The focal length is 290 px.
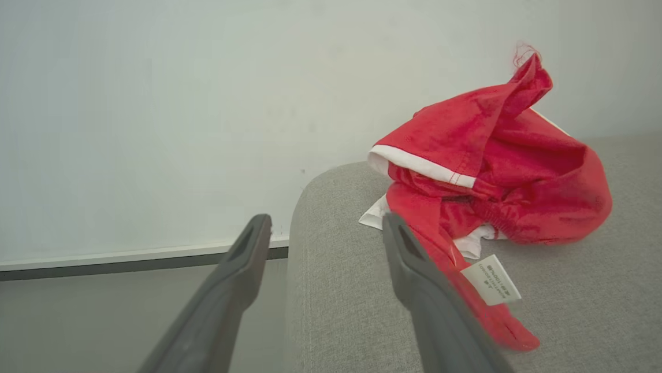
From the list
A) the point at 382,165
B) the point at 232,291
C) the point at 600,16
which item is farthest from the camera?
the point at 600,16

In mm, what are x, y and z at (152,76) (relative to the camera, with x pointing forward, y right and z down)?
(505, -311, -191)

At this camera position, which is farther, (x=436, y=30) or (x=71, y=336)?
(x=71, y=336)

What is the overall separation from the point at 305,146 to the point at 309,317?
0.39 m

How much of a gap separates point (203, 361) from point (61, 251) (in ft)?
3.10

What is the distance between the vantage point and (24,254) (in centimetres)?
70.3

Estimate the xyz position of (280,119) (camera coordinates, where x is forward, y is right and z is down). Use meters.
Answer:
(0.551, -0.097, -0.127)

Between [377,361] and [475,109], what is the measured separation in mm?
212

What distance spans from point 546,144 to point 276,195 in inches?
20.30

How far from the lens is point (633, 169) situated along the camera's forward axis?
321mm

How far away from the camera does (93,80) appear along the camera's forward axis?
50.4cm

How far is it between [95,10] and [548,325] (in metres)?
0.70

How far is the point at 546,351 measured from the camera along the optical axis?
16.8 centimetres

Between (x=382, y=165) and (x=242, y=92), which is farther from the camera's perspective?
(x=242, y=92)

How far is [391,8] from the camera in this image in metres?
0.47

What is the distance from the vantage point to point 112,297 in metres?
0.66

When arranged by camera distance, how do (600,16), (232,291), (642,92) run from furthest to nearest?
(642,92) → (600,16) → (232,291)

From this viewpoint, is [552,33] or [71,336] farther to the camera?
[71,336]

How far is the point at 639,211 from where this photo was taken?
10.18 inches

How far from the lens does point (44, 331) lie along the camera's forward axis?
0.59m

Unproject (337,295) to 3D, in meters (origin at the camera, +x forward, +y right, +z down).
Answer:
(0.248, 0.005, 0.099)

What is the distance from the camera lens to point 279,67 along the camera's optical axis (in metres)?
0.51

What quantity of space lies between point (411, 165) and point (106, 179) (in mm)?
660
